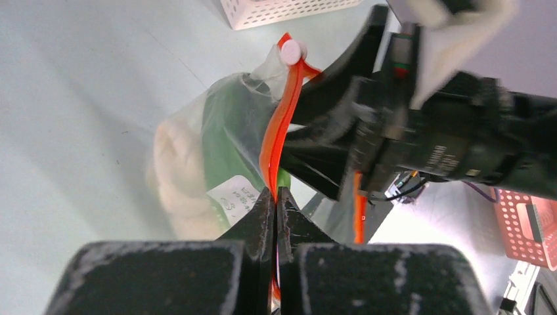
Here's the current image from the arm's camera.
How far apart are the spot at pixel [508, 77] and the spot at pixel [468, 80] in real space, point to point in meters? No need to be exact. roughly 0.58 meters
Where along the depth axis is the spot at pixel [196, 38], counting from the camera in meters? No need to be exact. roughly 0.40 meters
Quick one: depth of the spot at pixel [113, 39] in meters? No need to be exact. roughly 0.35 meters
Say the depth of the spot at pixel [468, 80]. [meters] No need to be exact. roughly 0.16 meters
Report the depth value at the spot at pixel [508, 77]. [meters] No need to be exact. roughly 0.59 meters
